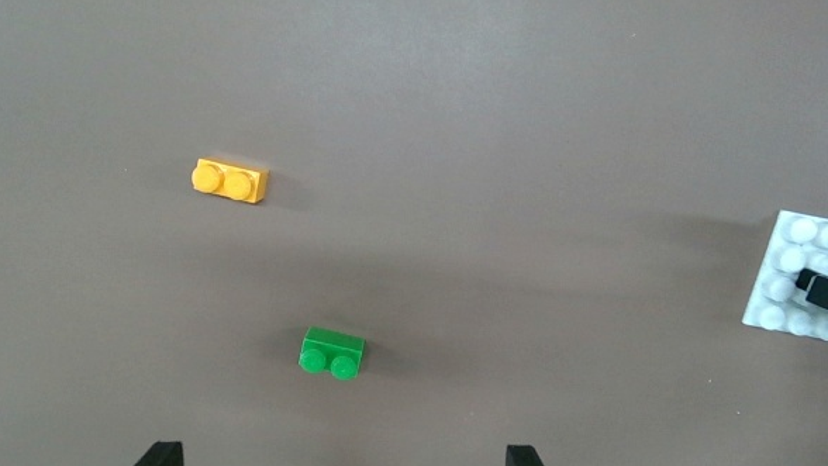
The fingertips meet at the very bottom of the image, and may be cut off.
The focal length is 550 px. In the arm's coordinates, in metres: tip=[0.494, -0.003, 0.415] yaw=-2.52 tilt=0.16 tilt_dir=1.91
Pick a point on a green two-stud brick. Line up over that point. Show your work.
Green two-stud brick: pixel (328, 351)
Spot straight below the gripper: (389, 214)
Error right in the picture ≈ -0.064 m
Error up in the picture ≈ -0.134 m
Picture right, in the arm's axes = (cos(yaw), sin(yaw)) = (cos(-2.52), sin(-2.52)) = (-0.813, -0.582)
Picture up, in the arm's axes = (-sin(yaw), cos(yaw)) = (0.582, -0.813)
Move = error right × picture right + error up × picture up = -0.064 × (-0.813, -0.582) + (-0.134) × (0.582, -0.813) = (-0.026, 0.146) m
New position = tip + move = (0.494, -0.003) + (-0.026, 0.146) = (0.468, 0.143) m
Length of the move = √((-0.026)² + 0.146²) = 0.148 m
Already lined up (within 0.02 m)? 0.148 ≥ 0.02, so no
